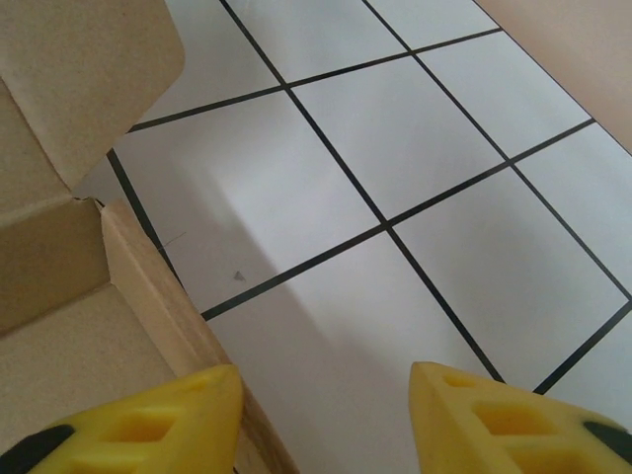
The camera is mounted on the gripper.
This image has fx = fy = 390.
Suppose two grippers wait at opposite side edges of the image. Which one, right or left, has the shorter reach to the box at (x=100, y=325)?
left
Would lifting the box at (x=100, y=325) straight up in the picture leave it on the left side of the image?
yes
